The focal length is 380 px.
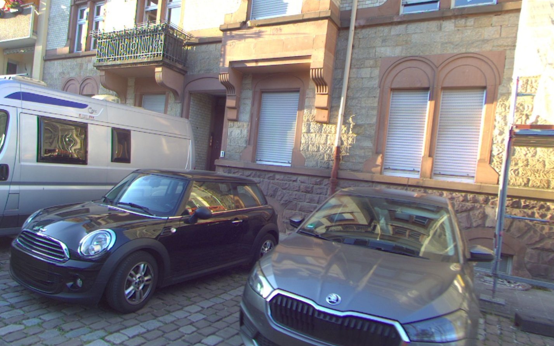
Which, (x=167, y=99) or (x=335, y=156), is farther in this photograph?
(x=167, y=99)

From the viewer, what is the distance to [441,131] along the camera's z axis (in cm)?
806

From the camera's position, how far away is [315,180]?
8.96 meters

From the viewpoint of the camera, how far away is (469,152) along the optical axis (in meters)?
7.81

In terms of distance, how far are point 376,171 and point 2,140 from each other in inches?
270

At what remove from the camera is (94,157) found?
6174mm

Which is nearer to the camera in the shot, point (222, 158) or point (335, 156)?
point (335, 156)

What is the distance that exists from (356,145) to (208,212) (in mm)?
5118

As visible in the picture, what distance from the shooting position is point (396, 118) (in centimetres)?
851

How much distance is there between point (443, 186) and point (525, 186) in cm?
133

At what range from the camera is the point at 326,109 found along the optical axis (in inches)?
352

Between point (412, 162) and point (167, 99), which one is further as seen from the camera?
point (167, 99)

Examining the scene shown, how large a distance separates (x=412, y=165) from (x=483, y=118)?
1541 millimetres

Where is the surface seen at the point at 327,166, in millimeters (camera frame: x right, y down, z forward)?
(1154, -145, 8977)

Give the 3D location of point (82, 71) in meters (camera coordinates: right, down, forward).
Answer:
(-7.04, -3.53, 13.61)

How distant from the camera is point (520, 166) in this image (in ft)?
23.8

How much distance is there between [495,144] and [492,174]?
55 centimetres

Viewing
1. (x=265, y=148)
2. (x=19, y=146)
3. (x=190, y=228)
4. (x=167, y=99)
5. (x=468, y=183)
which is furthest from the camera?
(x=167, y=99)

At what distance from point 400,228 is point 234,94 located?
20.5 feet

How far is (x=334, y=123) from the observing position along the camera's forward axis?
8963 millimetres

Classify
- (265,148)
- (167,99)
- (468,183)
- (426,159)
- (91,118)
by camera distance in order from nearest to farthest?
(91,118) → (468,183) → (426,159) → (265,148) → (167,99)

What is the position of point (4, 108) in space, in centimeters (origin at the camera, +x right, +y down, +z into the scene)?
(-367, -84, 499)

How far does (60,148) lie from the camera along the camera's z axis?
21.4ft
